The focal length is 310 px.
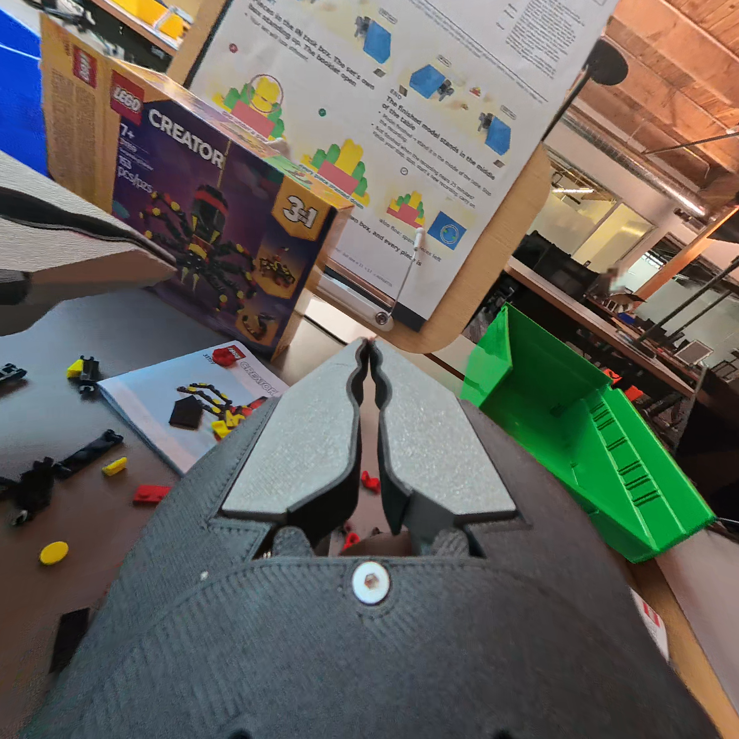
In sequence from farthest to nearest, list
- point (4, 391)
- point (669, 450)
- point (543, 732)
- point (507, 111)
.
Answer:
point (669, 450) → point (507, 111) → point (4, 391) → point (543, 732)

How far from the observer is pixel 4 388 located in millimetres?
160

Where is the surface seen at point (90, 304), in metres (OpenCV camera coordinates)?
(-0.201, -0.047, 0.223)

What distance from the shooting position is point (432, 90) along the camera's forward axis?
28.0cm

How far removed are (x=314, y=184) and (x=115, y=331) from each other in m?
0.173

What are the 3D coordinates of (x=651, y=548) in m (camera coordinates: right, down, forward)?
(0.250, 0.159, 0.275)

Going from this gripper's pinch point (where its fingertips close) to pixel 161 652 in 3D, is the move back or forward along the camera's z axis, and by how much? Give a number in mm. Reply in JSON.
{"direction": "back", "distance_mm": 110}

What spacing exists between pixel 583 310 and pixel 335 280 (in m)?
1.975

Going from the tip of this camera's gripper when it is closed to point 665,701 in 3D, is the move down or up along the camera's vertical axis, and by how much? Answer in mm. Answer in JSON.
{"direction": "down", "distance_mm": 58}

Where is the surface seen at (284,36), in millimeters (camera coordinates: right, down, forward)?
(-73, -285, 266)

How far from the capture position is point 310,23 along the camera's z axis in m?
0.266

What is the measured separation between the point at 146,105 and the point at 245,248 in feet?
0.306

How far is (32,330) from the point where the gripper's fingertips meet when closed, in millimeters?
208

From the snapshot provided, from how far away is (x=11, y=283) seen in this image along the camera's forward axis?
0.315ft

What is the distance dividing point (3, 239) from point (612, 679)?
17.8 cm

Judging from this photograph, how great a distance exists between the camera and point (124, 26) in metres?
1.532

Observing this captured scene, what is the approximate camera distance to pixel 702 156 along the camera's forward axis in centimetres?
492.6

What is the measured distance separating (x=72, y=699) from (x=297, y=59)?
1.271ft

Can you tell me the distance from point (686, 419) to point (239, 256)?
0.738m

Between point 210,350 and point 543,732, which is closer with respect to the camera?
point 543,732

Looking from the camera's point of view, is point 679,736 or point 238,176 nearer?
point 679,736

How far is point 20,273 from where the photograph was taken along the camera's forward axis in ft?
0.321

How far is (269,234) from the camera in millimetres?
213

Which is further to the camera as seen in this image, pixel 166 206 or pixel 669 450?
pixel 669 450

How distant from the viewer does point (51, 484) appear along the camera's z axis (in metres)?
0.139

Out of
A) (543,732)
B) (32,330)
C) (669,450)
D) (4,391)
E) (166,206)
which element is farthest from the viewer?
(669,450)

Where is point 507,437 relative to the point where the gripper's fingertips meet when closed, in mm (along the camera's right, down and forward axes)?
(37, 32, -70)
